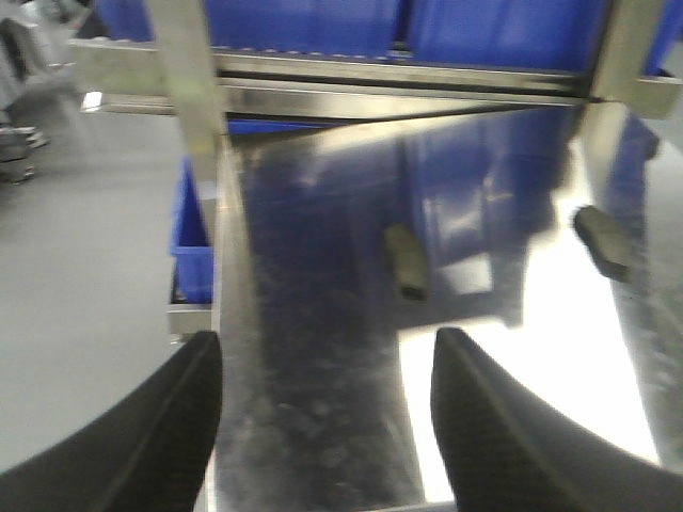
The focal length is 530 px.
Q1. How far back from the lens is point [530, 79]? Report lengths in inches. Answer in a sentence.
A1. I'd estimate 33.2 inches.

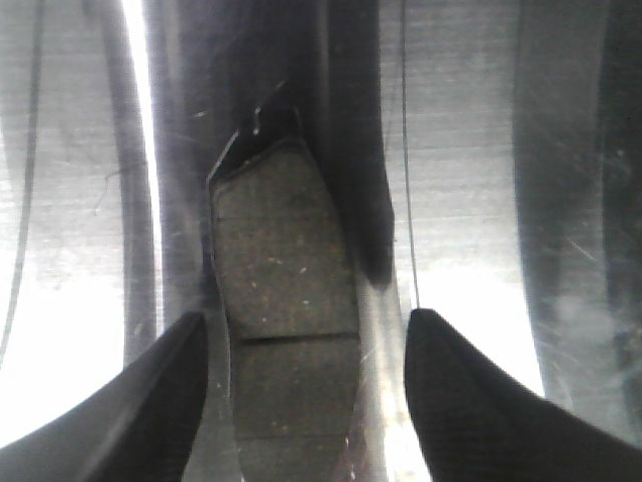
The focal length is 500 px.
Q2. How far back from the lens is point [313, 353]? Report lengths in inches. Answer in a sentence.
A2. I'd estimate 5.3 inches.

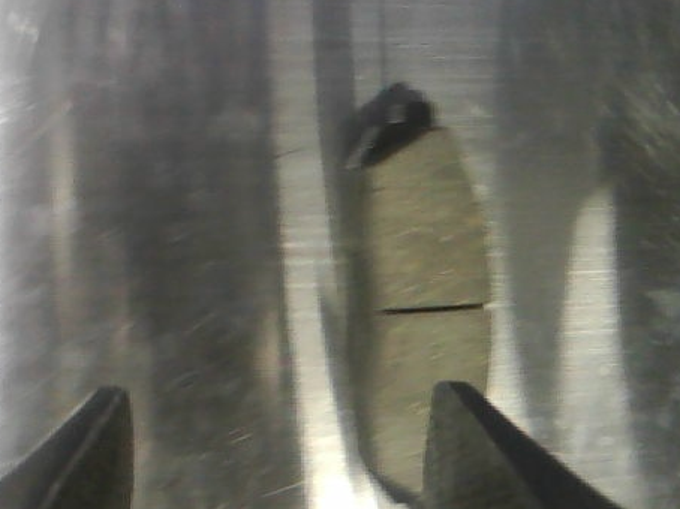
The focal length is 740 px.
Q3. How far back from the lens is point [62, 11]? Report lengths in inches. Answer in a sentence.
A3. I'd estimate 7.6 inches.

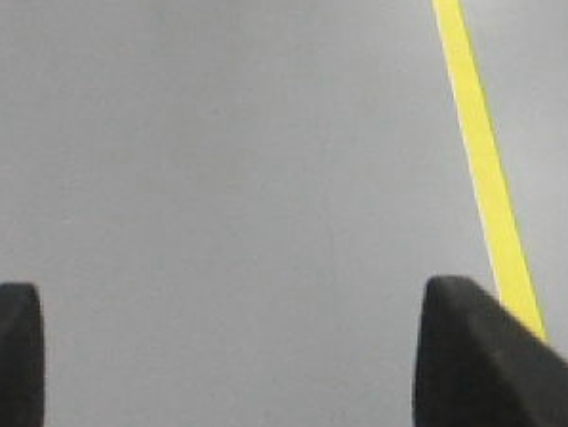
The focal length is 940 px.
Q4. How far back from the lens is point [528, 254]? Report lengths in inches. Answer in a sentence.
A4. I'd estimate 59.3 inches.

